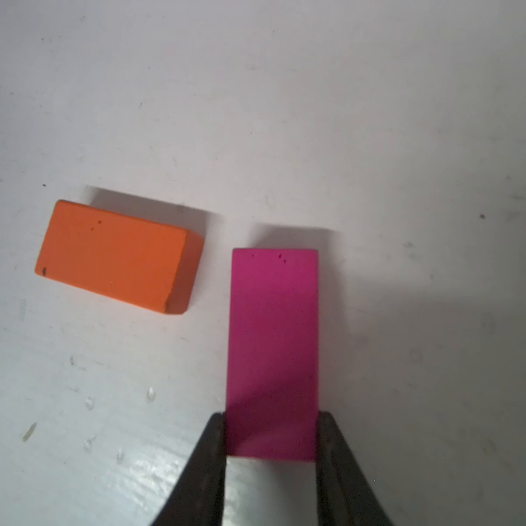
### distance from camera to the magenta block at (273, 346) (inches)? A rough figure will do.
4

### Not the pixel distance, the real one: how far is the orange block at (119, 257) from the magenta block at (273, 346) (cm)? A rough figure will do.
6

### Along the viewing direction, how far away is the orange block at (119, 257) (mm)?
107

